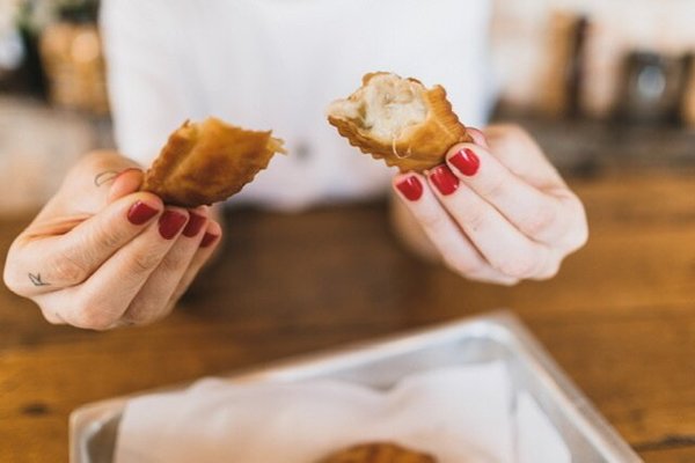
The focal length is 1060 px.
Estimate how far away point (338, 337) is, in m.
0.586
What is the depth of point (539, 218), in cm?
48.9
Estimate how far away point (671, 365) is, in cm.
56.4
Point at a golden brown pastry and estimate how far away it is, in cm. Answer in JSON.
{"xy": [399, 122], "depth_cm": 45.9}
